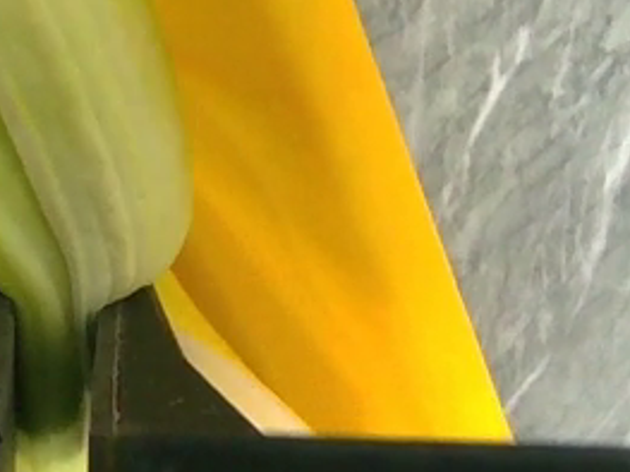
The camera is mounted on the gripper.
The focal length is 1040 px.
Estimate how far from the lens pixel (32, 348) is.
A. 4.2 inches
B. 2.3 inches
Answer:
A. 4.2 inches
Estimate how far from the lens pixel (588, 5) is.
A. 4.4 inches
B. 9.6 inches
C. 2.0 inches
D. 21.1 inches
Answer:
B. 9.6 inches
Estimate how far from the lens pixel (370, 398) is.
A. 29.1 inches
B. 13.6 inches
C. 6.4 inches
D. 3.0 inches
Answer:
C. 6.4 inches
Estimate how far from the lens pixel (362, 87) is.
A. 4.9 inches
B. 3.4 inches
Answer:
A. 4.9 inches
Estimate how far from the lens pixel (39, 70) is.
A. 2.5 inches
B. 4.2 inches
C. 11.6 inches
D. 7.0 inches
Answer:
B. 4.2 inches
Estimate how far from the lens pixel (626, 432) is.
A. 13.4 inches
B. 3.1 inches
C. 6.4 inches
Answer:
A. 13.4 inches
